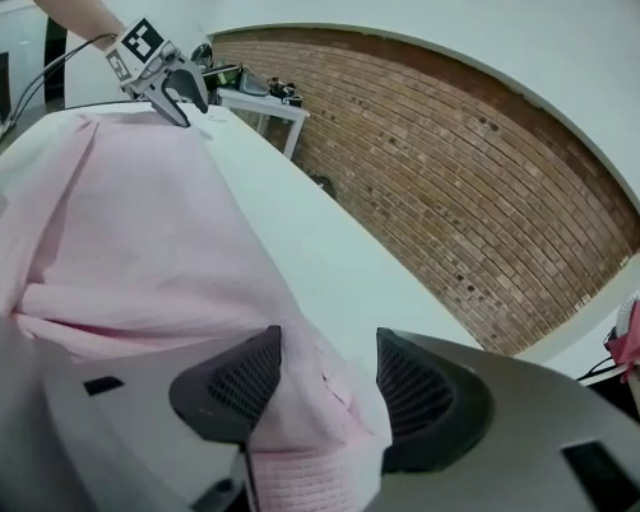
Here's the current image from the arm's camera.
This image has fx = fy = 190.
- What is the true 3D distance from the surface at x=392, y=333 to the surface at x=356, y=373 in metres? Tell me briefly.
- They're about 0.07m apart.
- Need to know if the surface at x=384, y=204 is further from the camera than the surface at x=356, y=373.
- Yes
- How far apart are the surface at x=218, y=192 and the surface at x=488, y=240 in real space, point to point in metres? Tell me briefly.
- About 1.21m apart.
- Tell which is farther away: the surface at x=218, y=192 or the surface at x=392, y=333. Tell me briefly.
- The surface at x=218, y=192 is further away.
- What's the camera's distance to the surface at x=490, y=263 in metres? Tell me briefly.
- I'd estimate 0.86m.
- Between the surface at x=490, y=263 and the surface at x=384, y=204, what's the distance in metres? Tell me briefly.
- I get 0.73m.
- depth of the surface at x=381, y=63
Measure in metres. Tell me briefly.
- It's 0.82m away.
